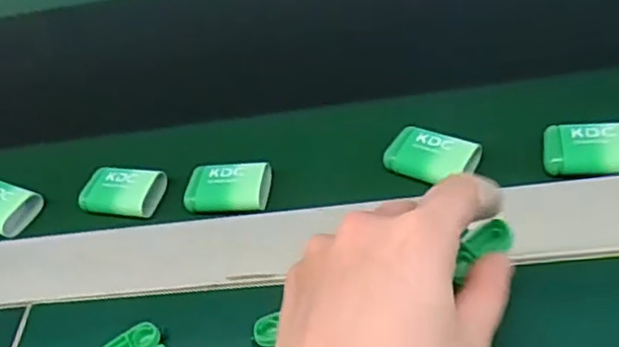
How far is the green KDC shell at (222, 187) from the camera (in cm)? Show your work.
Opposite edges: (186, 188), (271, 186)
True size ~ 5.3 cm
Size in the image = sqrt((271 - 186)**2 + (188 - 186)**2) = 85 px
Focal length ~ 660 px
Distance = focal length * true size / size in the image = 660 * 5.3 / 85 = 41.2 cm
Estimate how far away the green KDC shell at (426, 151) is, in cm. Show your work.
Opposite edges: (387, 146), (475, 169)
True size ~ 5.4 cm
Size in the image = sqrt((475 - 387)**2 + (169 - 146)**2) = 91 px
Distance = focal length * true size / size in the image = 660 * 5.4 / 91 = 39.2 cm
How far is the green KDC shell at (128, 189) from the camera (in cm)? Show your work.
Opposite edges: (82, 189), (163, 195)
True size ~ 5.4 cm
Size in the image = sqrt((163 - 82)**2 + (195 - 189)**2) = 81 px
Distance = focal length * true size / size in the image = 660 * 5.4 / 81 = 44.0 cm
